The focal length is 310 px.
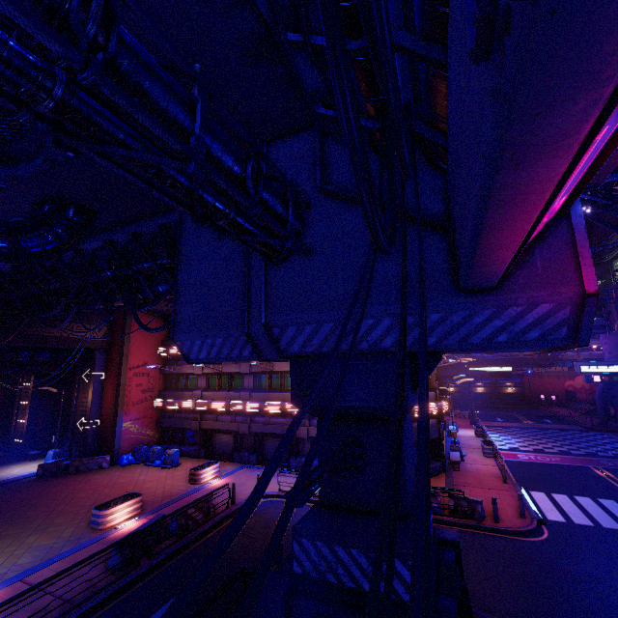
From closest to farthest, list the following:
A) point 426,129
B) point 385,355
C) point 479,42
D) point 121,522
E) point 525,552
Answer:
point 479,42
point 426,129
point 385,355
point 525,552
point 121,522

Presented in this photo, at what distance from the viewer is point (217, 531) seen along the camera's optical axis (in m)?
14.3

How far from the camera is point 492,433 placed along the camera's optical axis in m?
34.2

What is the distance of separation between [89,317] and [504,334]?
29.6 metres

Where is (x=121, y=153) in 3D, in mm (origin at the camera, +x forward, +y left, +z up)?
(3367, 2047, 1699)

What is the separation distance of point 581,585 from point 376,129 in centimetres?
1553

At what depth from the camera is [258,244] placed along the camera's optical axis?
19.9 feet

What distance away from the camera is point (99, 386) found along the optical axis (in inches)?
1024

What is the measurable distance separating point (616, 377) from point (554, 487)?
11.2 metres

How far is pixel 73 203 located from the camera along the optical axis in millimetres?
10328

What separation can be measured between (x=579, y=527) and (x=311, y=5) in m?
21.1

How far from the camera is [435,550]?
7.49 metres

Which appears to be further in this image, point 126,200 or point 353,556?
point 126,200

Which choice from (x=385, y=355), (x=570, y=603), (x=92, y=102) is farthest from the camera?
(x=570, y=603)

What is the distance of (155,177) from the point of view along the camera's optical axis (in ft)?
12.8

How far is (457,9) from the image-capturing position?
2314 millimetres

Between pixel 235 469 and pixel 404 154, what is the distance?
24.3 m

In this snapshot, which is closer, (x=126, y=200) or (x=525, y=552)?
(x=126, y=200)

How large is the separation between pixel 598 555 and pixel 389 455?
17.2 meters

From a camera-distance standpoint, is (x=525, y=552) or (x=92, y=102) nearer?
(x=92, y=102)

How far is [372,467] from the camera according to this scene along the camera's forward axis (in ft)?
22.0

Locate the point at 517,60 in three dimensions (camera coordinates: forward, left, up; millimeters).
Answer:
(1324, -892, 1066)

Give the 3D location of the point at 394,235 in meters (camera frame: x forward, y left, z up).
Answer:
(4.21, -1.17, 1.01)
